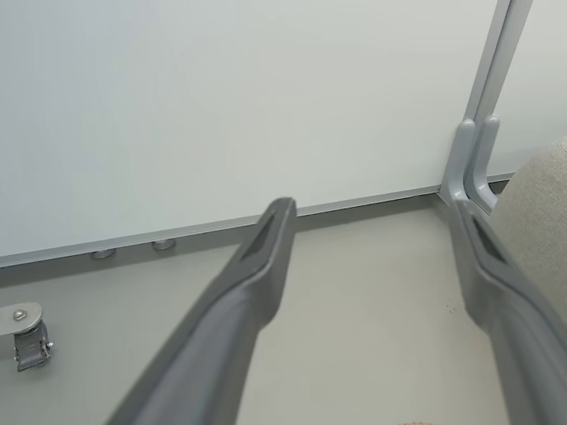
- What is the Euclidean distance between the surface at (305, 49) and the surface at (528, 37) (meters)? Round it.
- about 0.44 m
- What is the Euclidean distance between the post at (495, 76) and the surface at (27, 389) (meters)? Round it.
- about 0.88 m
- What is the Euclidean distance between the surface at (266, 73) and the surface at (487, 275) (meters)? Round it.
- about 0.53 m
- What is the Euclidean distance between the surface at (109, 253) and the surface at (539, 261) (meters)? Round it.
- about 0.69 m
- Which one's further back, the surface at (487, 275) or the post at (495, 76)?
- the post at (495, 76)
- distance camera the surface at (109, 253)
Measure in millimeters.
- about 731 mm
